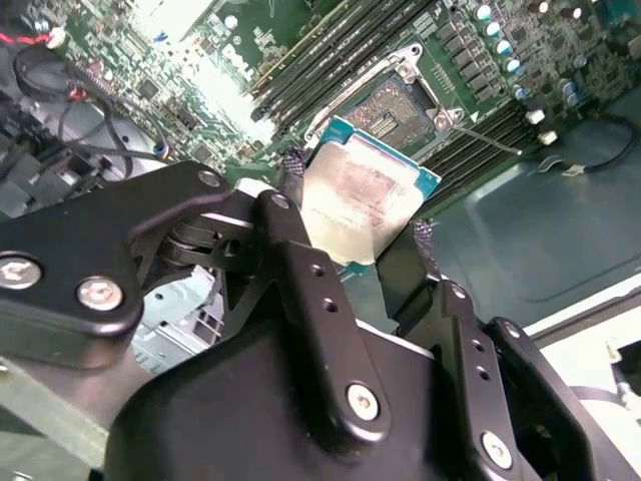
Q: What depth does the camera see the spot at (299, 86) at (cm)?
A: Approximately 27.8 cm.
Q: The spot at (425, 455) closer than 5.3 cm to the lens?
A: no
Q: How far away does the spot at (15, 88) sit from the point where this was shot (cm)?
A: I'd estimate 27.2 cm.
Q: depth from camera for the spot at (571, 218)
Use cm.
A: Estimated at 24.3 cm.
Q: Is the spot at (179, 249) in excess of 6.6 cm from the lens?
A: yes
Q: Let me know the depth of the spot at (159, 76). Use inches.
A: That's 11.1 in.
